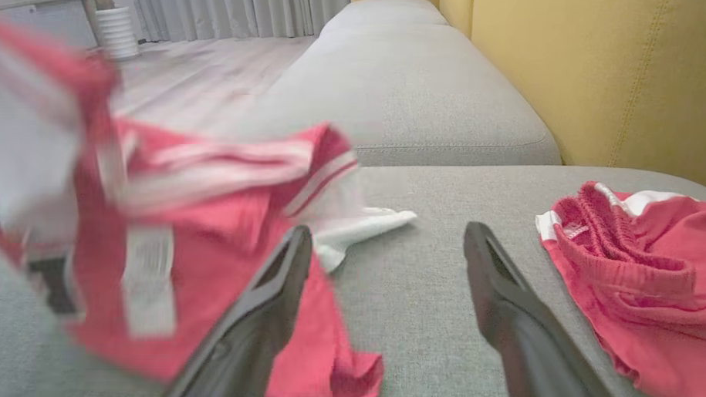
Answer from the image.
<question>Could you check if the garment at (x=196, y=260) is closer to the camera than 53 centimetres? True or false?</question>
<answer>true</answer>
